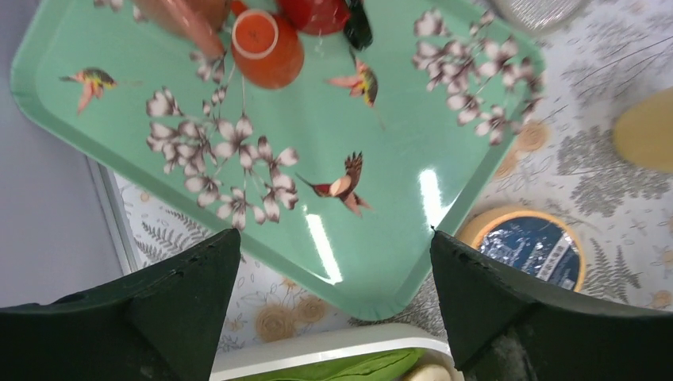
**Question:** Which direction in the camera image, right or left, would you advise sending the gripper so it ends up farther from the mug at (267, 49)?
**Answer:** right

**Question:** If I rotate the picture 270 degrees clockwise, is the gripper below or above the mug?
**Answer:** above

